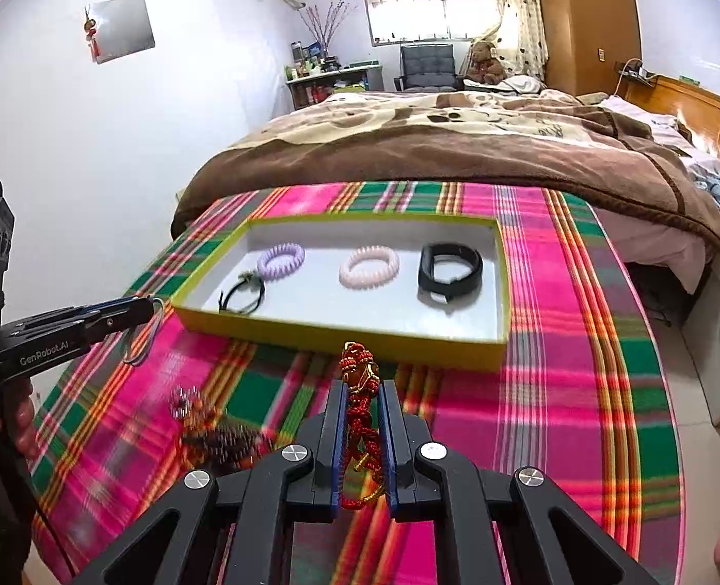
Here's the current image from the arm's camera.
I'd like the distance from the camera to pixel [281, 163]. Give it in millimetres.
It's 805 mm away.
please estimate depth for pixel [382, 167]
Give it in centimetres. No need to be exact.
Roughly 73 cm.
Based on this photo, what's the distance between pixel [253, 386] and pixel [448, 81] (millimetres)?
Around 2726 mm, point to point.
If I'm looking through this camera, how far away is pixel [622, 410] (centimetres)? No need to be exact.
Roughly 15 cm.
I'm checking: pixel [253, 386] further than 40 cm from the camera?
No
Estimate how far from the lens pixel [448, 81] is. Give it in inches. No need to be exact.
Close to 83 in.
